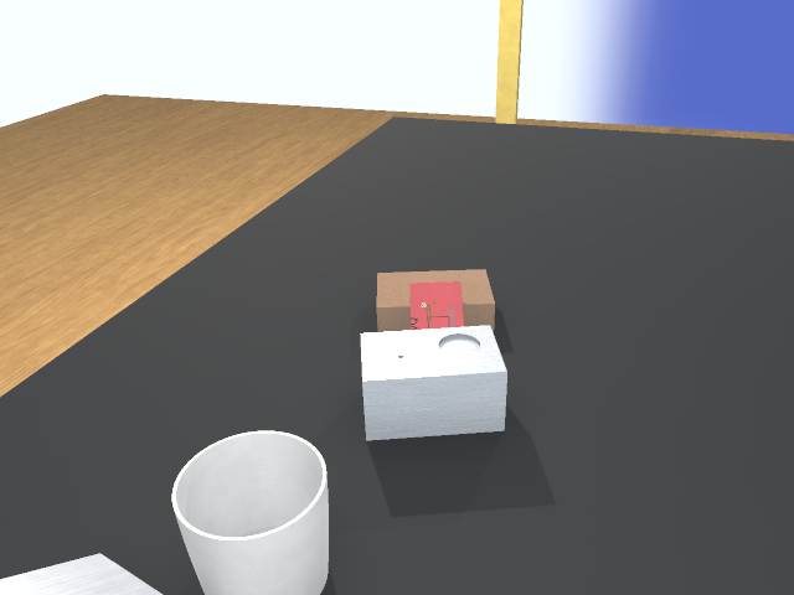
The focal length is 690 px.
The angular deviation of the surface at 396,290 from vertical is 90°.
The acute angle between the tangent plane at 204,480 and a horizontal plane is 87°.
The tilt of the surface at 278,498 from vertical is 5°.
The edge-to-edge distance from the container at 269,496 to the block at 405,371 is 9 centimeters.
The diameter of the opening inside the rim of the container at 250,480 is 8 centimeters.
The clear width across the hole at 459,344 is 3 centimeters.
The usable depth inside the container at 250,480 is 7 centimeters.
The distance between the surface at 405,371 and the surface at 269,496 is 13 centimeters.
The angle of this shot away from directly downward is 61°.
